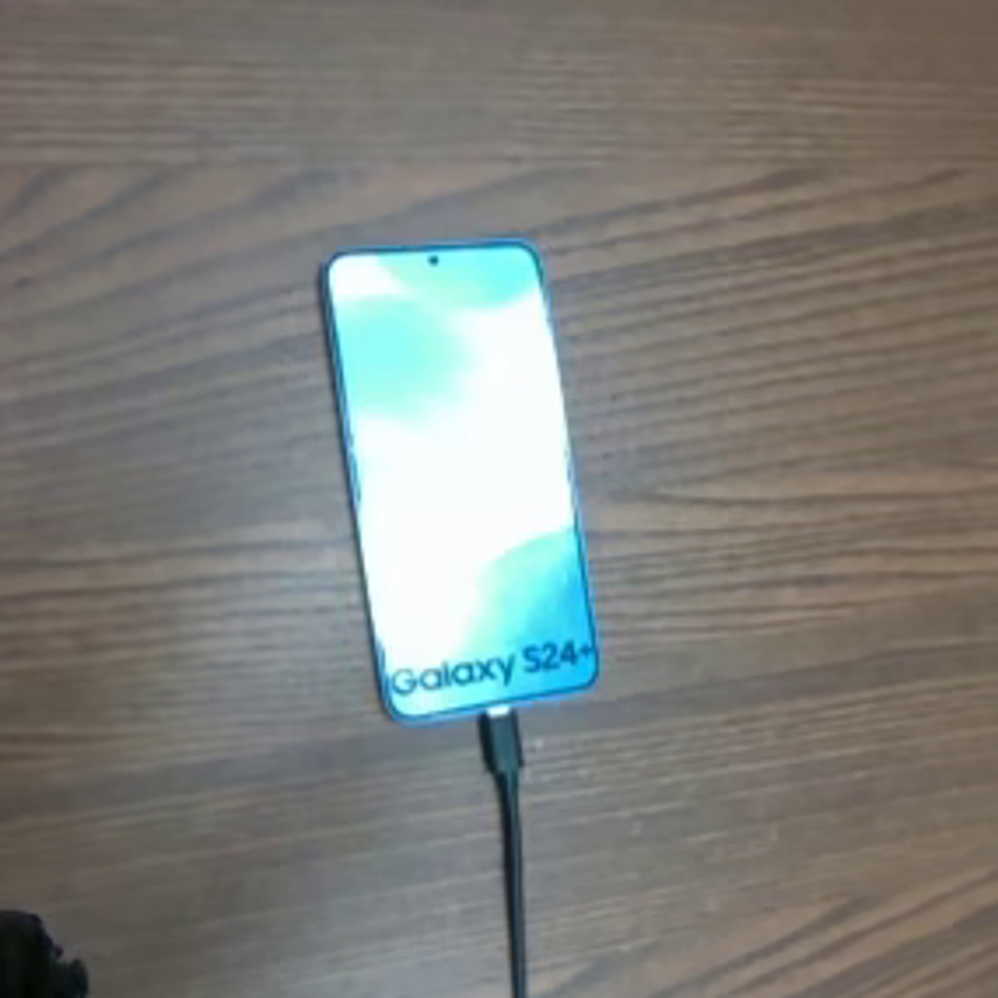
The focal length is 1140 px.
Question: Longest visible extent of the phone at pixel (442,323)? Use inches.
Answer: I make the phone at pixel (442,323) about 6.1 inches.

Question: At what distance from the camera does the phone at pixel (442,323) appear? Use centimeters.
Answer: Looks like 38.5 centimeters.

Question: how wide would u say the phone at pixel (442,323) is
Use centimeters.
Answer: That'd be about 7.5 centimeters.

